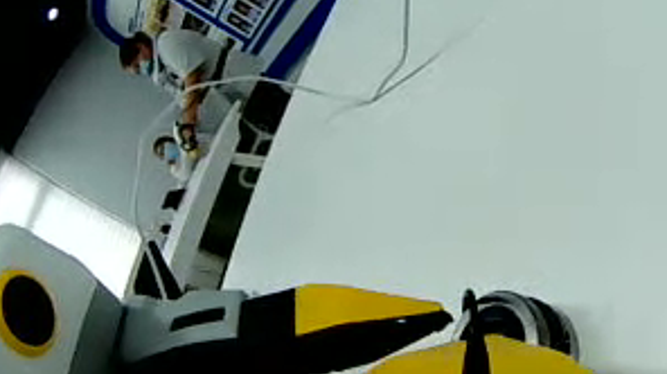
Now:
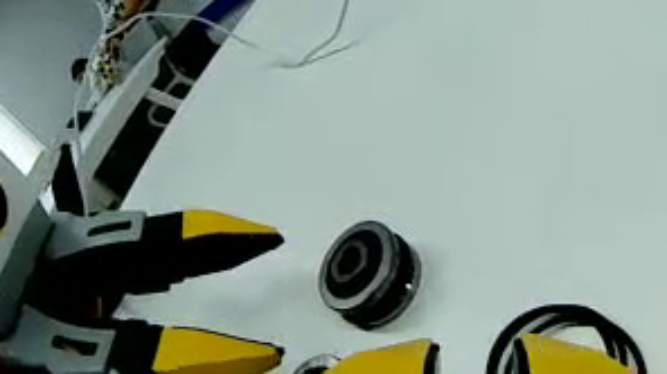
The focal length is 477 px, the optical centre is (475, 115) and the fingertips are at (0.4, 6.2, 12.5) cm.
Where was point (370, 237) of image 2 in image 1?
[504, 313]
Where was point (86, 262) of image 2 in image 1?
[174, 362]
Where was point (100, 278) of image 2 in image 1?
out of view
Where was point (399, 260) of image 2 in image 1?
[549, 339]
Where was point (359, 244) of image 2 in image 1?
[497, 320]
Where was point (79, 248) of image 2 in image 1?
[163, 348]
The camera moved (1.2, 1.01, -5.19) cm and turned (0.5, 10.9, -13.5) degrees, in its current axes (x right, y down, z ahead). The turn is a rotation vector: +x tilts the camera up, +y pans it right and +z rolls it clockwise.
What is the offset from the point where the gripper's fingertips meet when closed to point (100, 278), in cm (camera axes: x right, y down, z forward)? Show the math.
In image 1: out of view, so can't triangulate
Estimated depth ≈ 16.2 cm
Right of the camera ≈ -17.5 cm
Down from the camera ≈ 7.6 cm
Offset = (right, down, depth) - fingertips = (-17.5, 7.6, 16.2) - (0.4, 6.2, 12.5) = (-17.9, 1.4, 3.7) cm
Between the fingers? no
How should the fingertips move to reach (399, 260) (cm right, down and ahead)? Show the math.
In image 1: (549, 339)
Lens distortion: too large to triangulate
Estimated depth ≈ 17.5 cm
Right of the camera ≈ -2.9 cm
Down from the camera ≈ 5.6 cm
Offset = (right, down, depth) - fingertips = (-2.9, 5.6, 17.5) - (0.4, 6.2, 12.5) = (-3.3, -0.6, 5.0) cm
Between the fingers? no
